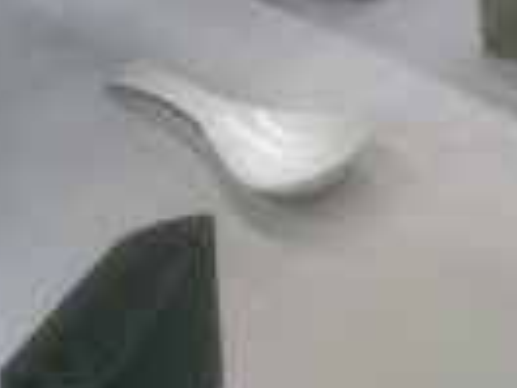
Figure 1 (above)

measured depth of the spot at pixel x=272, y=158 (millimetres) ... 299
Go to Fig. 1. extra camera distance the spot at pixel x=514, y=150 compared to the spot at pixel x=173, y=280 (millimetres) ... 198
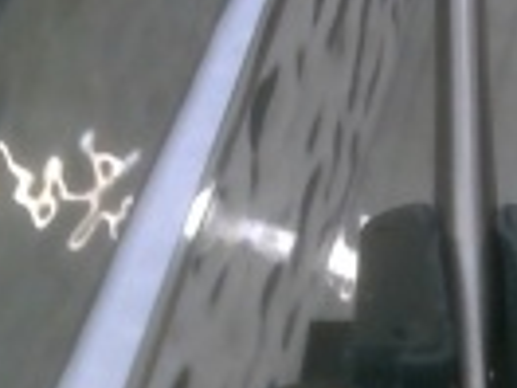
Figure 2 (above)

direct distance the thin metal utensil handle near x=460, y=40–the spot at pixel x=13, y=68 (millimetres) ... 105
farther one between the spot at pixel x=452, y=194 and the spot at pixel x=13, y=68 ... spot at pixel x=13, y=68
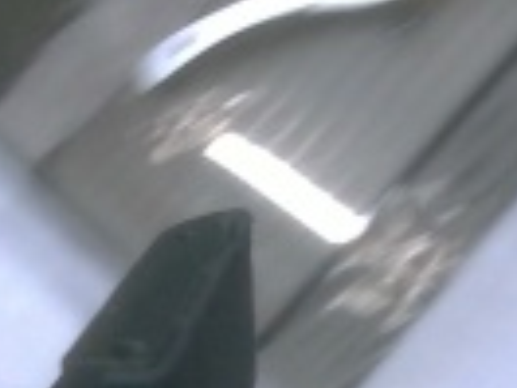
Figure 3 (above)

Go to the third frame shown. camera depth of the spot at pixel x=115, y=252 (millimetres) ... 304
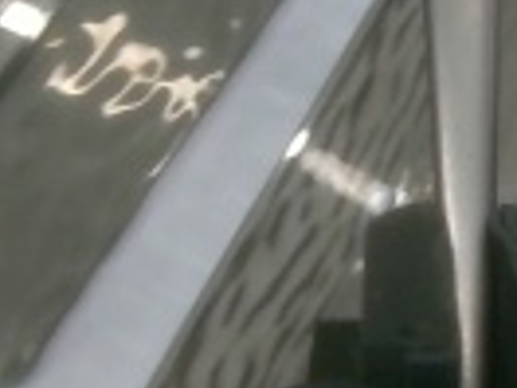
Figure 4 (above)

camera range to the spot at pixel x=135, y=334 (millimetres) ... 228
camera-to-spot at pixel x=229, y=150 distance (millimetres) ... 237
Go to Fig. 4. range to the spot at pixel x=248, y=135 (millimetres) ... 236
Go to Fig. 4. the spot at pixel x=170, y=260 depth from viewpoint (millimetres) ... 232
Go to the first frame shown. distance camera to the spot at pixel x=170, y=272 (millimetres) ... 87
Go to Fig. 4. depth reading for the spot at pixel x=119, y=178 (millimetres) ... 221
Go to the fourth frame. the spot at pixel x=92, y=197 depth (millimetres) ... 214
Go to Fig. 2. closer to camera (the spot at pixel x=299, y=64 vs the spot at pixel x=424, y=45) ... spot at pixel x=299, y=64
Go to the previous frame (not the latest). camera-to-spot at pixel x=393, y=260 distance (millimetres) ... 269
